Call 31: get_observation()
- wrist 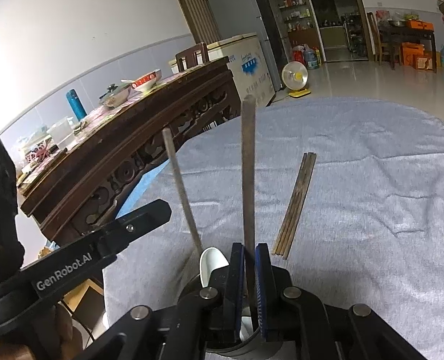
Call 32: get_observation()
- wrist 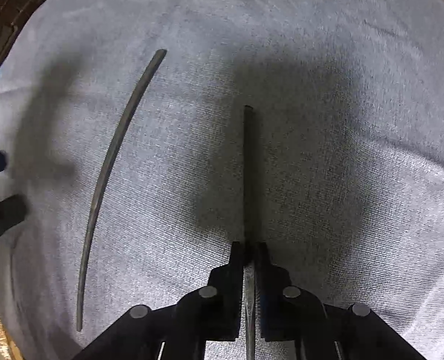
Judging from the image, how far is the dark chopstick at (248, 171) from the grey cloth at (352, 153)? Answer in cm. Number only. 6.3
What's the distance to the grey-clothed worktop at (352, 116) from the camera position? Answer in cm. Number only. 11.8
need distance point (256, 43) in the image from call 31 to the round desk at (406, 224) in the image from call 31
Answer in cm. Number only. 257.2
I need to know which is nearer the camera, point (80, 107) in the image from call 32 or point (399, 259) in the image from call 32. point (399, 259) in the image from call 32
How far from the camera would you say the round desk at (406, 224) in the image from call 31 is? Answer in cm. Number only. 22.3
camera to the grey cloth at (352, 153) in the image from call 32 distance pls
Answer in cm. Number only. 11.6
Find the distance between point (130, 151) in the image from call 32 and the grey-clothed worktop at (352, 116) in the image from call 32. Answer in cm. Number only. 14.4
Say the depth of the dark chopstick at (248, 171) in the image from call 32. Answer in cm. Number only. 12.5
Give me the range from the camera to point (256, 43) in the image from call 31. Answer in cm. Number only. 220.0
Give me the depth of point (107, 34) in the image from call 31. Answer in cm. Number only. 134.6
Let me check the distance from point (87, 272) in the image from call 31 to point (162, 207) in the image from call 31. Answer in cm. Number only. 8.8
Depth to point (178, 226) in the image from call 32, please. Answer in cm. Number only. 13.0
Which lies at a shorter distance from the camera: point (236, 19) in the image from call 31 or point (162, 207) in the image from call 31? point (162, 207) in the image from call 31
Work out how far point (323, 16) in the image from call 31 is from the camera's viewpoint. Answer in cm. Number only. 351.2
